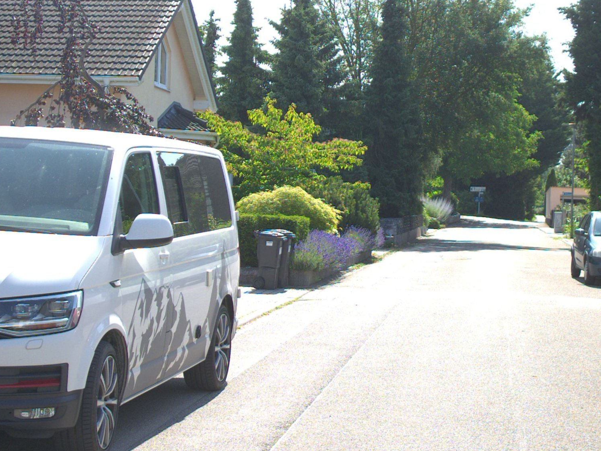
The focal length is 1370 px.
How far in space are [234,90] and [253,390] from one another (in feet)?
121

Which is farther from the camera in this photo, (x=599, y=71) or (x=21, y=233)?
(x=599, y=71)

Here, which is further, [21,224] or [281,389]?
[281,389]

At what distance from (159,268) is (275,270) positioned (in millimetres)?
13835

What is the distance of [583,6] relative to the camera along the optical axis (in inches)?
2131

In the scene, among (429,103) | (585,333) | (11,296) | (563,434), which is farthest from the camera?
(429,103)

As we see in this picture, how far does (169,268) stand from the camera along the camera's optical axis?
8774 mm

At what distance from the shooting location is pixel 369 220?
3305 cm

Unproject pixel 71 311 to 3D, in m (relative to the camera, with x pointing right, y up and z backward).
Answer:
(-1.19, -0.44, -7.09)

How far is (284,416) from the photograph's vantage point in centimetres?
922

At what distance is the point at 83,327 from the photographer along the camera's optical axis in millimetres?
7266

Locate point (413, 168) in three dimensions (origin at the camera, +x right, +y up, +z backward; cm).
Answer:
(398, 201, -4866)

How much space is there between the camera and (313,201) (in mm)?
27943

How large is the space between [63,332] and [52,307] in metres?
0.20

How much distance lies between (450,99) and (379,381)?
134 ft

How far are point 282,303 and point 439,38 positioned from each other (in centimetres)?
3320

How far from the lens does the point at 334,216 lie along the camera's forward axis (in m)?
28.1

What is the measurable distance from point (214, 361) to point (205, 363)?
0.07 meters

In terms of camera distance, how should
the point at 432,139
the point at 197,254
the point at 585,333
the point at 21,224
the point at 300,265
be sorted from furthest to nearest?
the point at 432,139, the point at 300,265, the point at 585,333, the point at 197,254, the point at 21,224

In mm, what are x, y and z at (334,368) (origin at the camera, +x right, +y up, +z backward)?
(291, -1231, -11940)

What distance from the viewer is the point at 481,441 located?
27.4 ft

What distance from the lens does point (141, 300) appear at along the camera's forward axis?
26.7 feet
